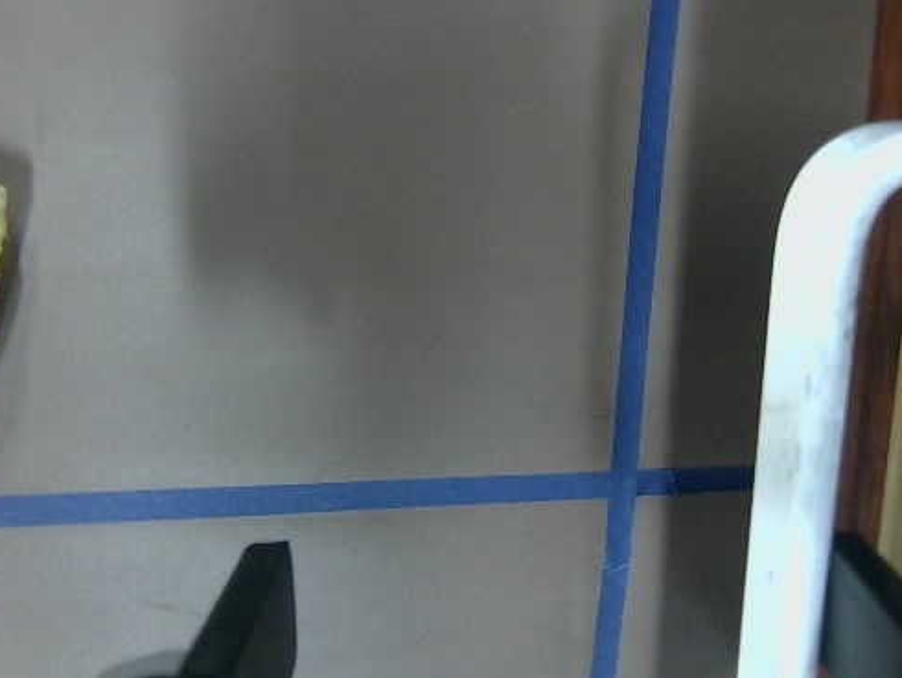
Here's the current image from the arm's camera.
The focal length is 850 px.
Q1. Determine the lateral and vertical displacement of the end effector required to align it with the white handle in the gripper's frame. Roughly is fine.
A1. Right by 4 cm; up by 7 cm

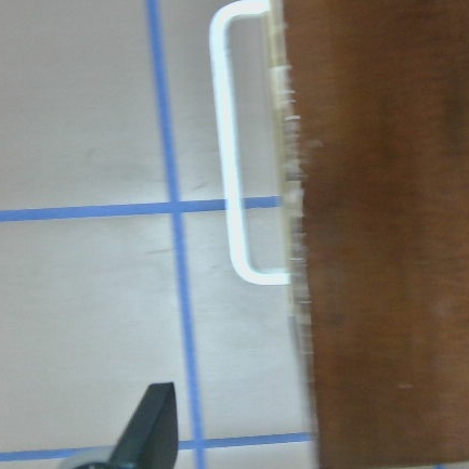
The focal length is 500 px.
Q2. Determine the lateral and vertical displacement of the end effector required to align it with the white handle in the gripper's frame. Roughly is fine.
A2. Left by 4 cm; up by 19 cm

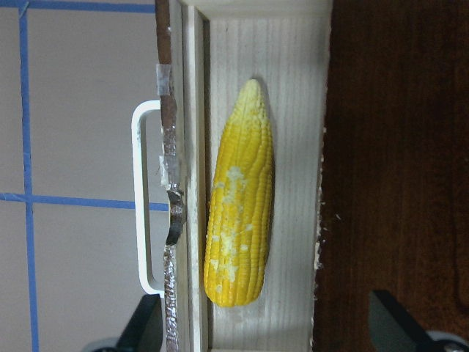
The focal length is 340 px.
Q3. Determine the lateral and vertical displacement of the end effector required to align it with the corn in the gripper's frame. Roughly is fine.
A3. Left by 1 cm; up by 3 cm

